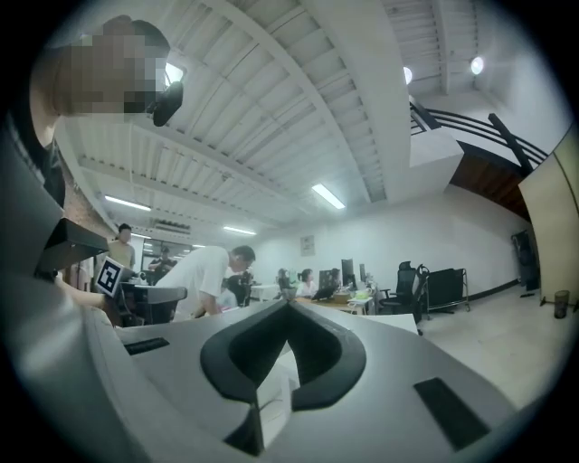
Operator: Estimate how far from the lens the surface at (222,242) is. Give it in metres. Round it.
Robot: 5.78 m
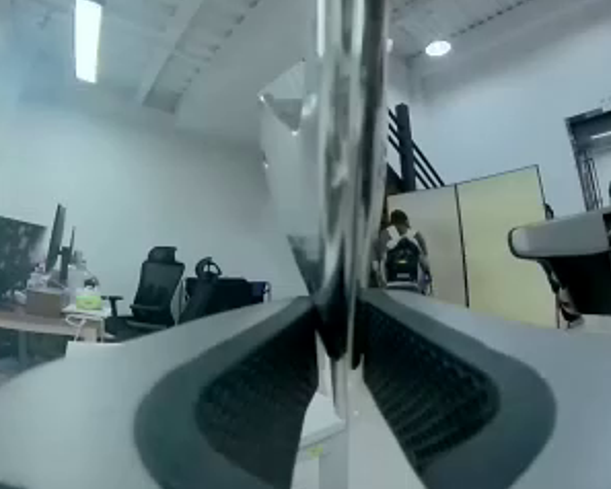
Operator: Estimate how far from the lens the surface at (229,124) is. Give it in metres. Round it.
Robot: 4.07 m
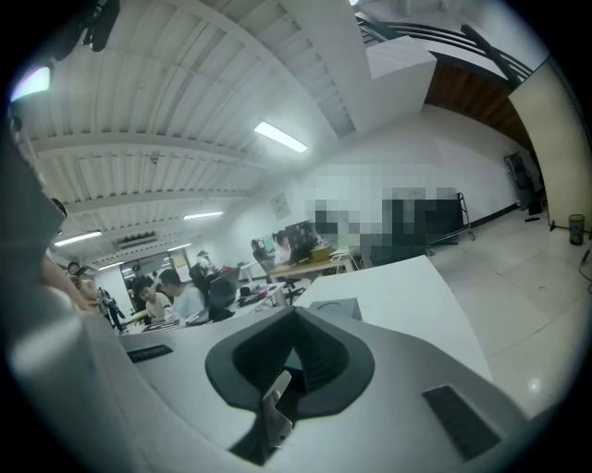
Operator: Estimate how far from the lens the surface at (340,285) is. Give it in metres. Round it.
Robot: 0.71 m
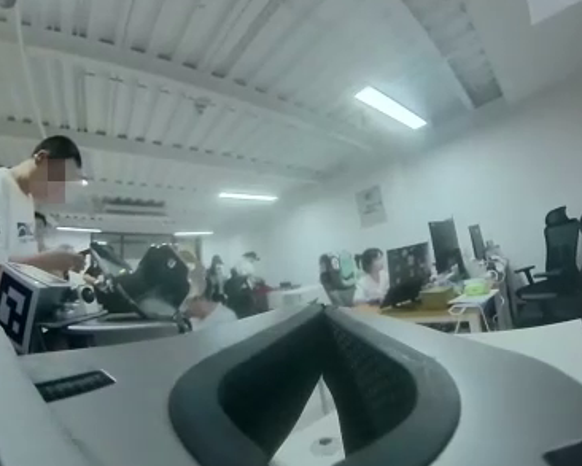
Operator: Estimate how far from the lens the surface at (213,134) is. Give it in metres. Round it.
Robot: 3.43 m
